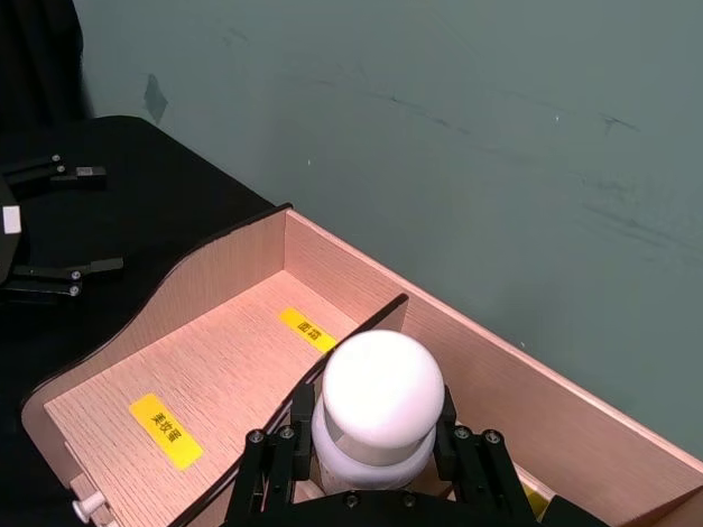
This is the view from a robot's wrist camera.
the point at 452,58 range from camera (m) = 0.338
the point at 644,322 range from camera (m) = 0.325
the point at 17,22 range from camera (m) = 0.704
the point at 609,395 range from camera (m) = 0.369
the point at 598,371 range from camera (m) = 0.366
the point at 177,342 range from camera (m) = 0.273
